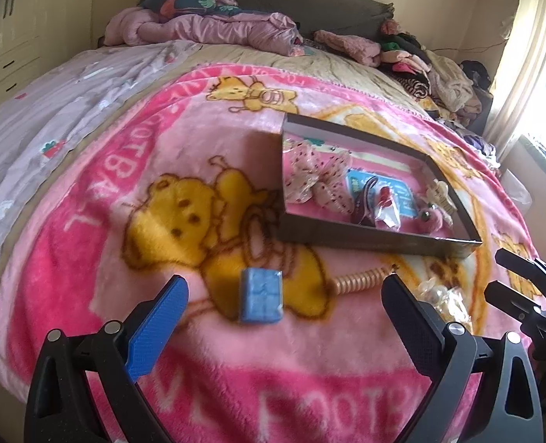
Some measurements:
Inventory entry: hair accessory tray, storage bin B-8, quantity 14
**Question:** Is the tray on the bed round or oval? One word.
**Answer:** Rectangular

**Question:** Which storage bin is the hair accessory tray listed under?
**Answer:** Bin B-8

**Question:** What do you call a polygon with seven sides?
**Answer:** A heptagon

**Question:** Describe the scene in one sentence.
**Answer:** A bed with a cartoon-print blanket holds an open tray of small items, with a few more items lying loose beside it and piled clothes at the back.

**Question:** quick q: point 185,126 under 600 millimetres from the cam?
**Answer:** Yep.

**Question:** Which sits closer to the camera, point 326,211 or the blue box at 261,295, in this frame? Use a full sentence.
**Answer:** Between point 326,211 and the blue box at 261,295, the one closer to the camera is the blue box at 261,295.

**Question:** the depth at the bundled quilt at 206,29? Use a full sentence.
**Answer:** In camera coordinates, the bundled quilt at 206,29 has a depth of 915 millimetres.

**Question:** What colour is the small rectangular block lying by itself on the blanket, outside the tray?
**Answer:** It's blue.

